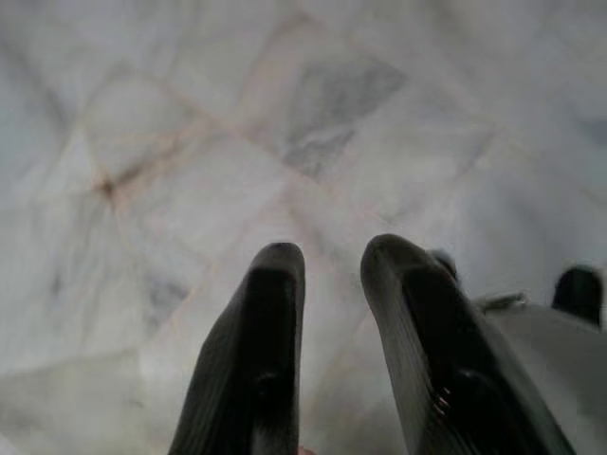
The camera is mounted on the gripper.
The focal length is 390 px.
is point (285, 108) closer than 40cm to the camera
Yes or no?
no
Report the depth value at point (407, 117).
68.3cm
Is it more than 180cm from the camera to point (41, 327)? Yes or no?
no
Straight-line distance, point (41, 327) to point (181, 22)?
69.2cm
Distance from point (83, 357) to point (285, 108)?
62.8cm
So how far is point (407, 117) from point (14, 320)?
87.9cm
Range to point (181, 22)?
80.0cm
